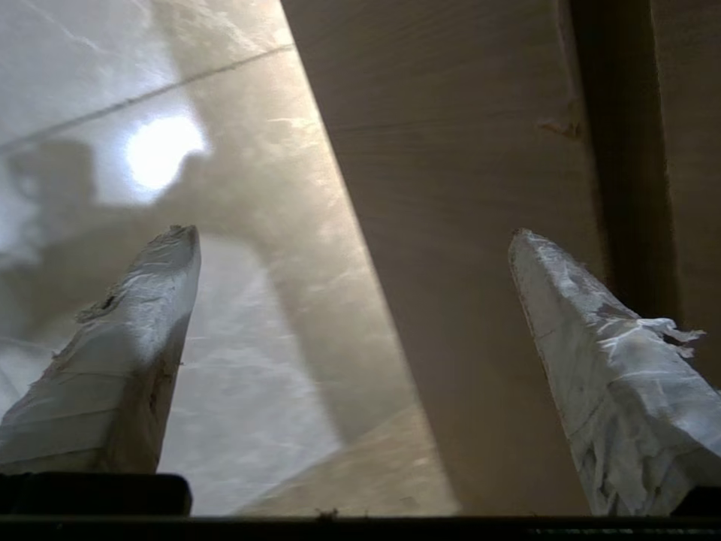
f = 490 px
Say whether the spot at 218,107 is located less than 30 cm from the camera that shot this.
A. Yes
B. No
B.
